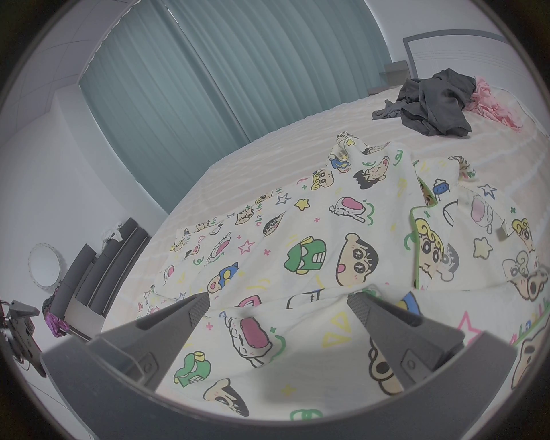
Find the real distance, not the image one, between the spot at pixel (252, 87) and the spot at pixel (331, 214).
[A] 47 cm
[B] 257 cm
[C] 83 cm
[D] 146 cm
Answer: D
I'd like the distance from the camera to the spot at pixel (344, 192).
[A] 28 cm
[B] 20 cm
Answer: B
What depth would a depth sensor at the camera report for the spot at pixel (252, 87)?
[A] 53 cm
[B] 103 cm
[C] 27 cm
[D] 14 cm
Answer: B
